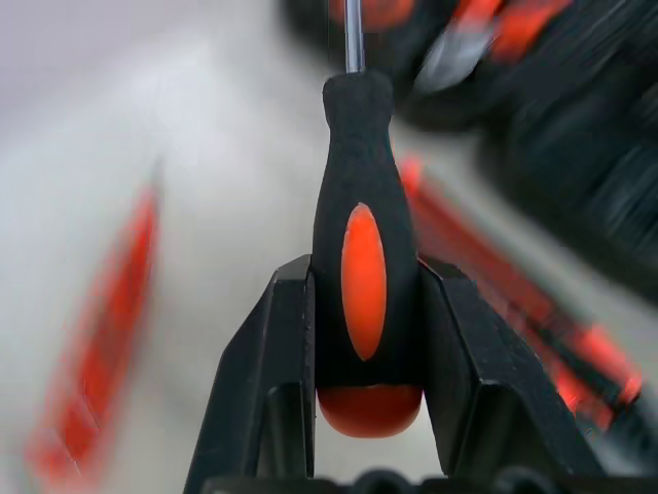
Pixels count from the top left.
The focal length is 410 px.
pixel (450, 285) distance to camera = 7 cm
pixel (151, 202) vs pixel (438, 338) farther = pixel (151, 202)
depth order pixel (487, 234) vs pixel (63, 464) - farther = pixel (487, 234)
